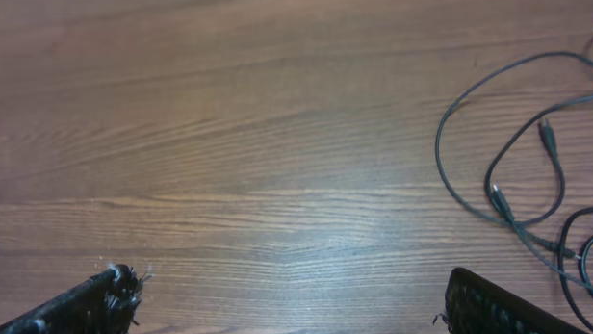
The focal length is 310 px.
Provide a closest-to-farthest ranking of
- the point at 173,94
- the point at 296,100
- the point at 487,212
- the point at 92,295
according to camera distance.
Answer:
the point at 92,295
the point at 487,212
the point at 296,100
the point at 173,94

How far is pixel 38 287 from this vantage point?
0.42m

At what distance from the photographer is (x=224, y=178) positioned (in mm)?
429

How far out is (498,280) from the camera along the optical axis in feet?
1.08

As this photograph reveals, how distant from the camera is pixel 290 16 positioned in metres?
0.52

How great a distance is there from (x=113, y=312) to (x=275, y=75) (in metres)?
0.44

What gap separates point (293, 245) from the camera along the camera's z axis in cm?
37.9

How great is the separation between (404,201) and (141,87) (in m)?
0.45

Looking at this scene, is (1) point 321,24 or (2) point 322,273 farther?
(1) point 321,24

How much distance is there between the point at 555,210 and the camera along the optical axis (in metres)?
0.34

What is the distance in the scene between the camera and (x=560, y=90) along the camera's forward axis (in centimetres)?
39.3

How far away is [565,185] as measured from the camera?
351 mm

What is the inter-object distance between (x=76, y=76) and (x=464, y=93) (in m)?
0.63

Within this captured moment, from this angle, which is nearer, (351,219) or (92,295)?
(92,295)

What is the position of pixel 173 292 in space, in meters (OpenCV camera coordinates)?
(-0.151, 0.154, 0.383)

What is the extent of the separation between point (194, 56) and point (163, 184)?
228 millimetres

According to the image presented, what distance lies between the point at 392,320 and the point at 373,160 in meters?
0.19

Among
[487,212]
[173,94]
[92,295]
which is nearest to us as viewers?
[92,295]

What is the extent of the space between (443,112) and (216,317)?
0.38 meters

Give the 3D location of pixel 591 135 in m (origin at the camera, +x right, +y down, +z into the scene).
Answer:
(0.348, -0.038, 0.367)

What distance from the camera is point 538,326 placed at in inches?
2.46

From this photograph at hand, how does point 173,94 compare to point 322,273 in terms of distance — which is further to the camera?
point 173,94

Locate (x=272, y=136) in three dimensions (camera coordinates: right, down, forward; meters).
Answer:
(-0.033, -0.043, 0.441)
